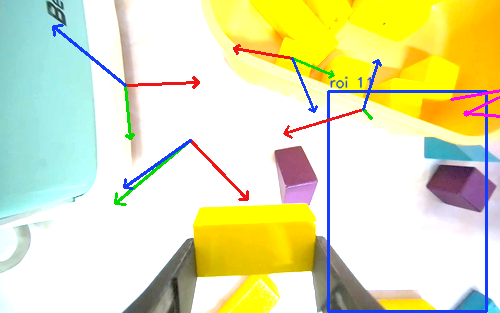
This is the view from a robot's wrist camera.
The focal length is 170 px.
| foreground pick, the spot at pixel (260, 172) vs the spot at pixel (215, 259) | the spot at pixel (215, 259) |
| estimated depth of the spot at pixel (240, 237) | 84 mm |
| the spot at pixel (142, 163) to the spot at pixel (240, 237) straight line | 131 mm |
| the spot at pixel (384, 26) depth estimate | 172 mm |
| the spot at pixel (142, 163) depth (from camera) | 165 mm |
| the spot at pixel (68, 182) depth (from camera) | 107 mm |
